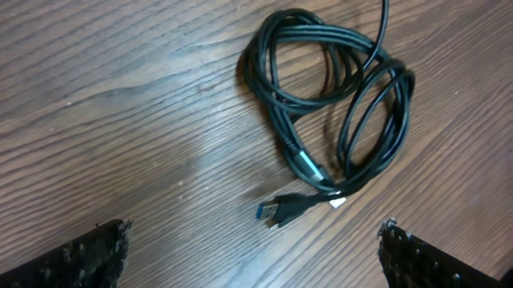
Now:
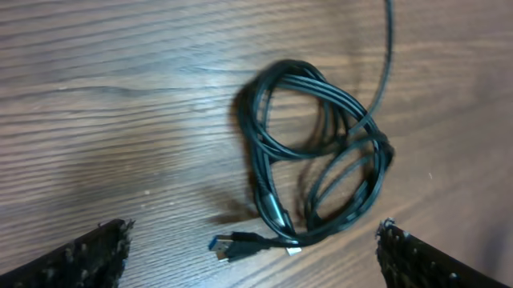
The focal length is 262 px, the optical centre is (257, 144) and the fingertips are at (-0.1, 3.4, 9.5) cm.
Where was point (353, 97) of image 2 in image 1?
[357, 31]
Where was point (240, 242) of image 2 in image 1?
[285, 203]
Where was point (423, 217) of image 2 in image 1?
[460, 136]
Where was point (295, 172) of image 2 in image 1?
[319, 125]
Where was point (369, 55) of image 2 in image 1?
out of view
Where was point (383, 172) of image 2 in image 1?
[408, 99]
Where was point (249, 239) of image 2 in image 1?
[294, 199]
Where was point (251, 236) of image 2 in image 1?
[294, 196]
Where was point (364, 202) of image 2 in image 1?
[396, 136]
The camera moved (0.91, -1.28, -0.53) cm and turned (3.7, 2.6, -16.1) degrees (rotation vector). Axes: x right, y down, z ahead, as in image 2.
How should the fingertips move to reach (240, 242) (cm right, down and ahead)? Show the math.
Match in image 1: (285, 203)
Lens distortion: small
With the camera's turn undone = (285, 203) rotated by (-3.7, -2.6, 16.1) degrees = (253, 225)
Disparity in y = 225 - 242 = -17 px
Pixels from centre = 225 - 144 = 81 px
Depth = (focal length * move down - pixels from centre * move ahead) / disparity = (262 * (-1.28) - 81 * (-0.53)) / (-17) = (-335.36 - (-42.93)) / (-17) = -292.43 / (-17) = 17.2 cm
Right of the camera = (x - centre x) * depth / focal length = (240 - 257) * 17.2 / 262 = -1.1 cm
Down from the camera = (y - centre y) * depth / focal length = (242 - 144) * 17.2 / 262 = 6.4 cm
From the fingertips = (right, down, depth) - fingertips = (-1.1, 6.4, 17.2) - (-0.1, 3.4, 9.5) = (-1.0, 3.0, 7.7) cm
If I closed now, would that point be between the fingertips? no
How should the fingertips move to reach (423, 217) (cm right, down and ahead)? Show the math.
Match in image 1: (460, 136)
Lens distortion: small
With the camera's turn undone = (460, 136) rotated by (-3.7, -2.6, 16.1) degrees = (435, 206)
Disparity in x = 435 - 423 = 12 px
Pixels from centre = 435 - 257 = 178 px
Depth = (focal length * move right - pixels from centre * move ahead) / disparity = (262 * 0.91 - 178 * (-0.53)) / 12 = (238.42 - (-94.34)) / 12 = 332.76 / 12 = 27.7 cm
Right of the camera: about 17.8 cm
Down from the camera: about 7.8 cm
From the fingertips = (right, down, depth) - fingertips = (17.8, 7.8, 27.7) - (-0.1, 3.4, 9.5) = (17.9, 4.4, 18.2) cm
If I closed now, would that point be between the fingertips? no
